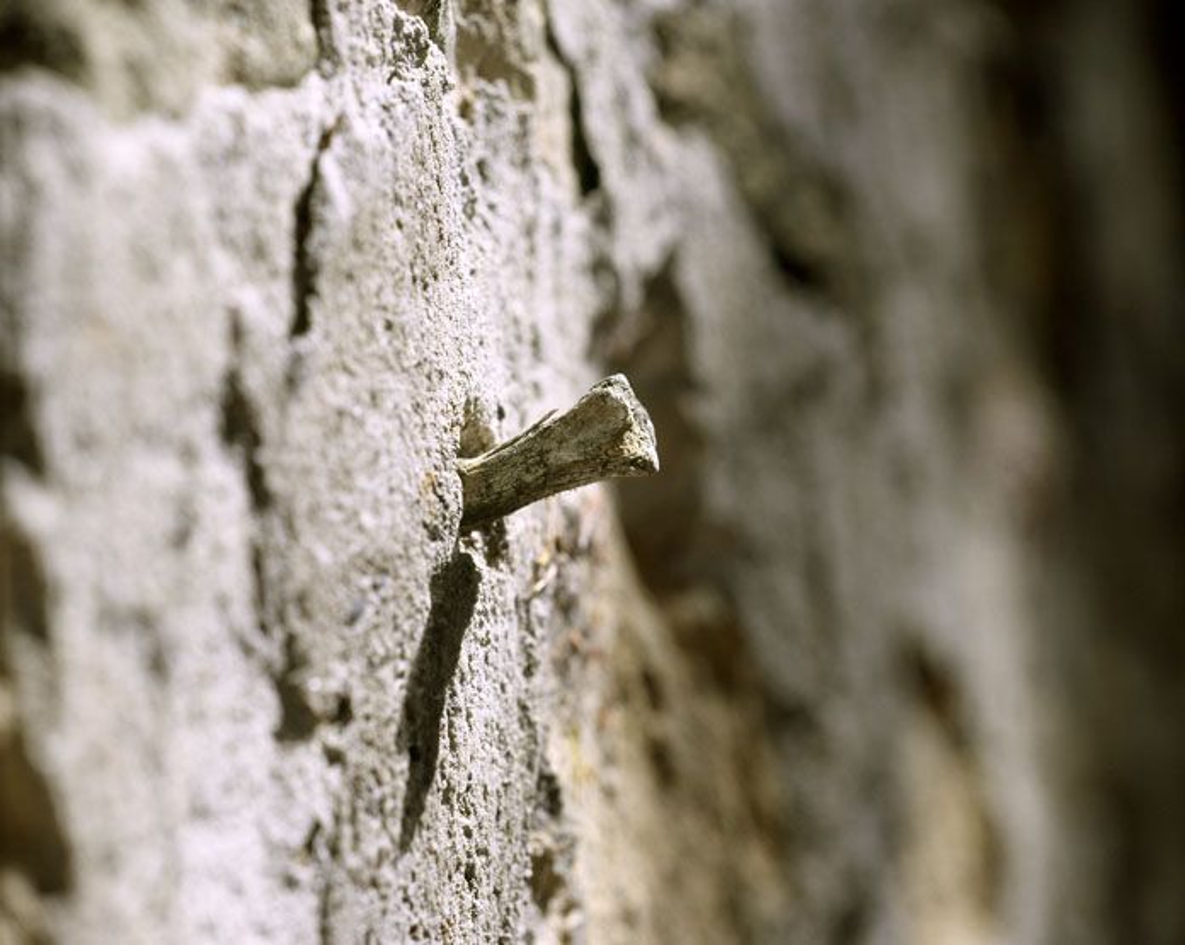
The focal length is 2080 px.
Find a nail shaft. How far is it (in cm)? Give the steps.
Position in the image: (562, 453)
Edges: (465, 498), (647, 416)
Apparent span = sqrt((647 - 465)^2 + (498 - 416)^2) = 200 px
Physical span: about 3.3 cm
Depth = focal length * physical span / apparent span = 2080 * 3.3 / 200 = 34.3 cm
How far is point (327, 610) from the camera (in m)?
0.321
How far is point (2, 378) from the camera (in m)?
0.270
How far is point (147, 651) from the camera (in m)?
0.286
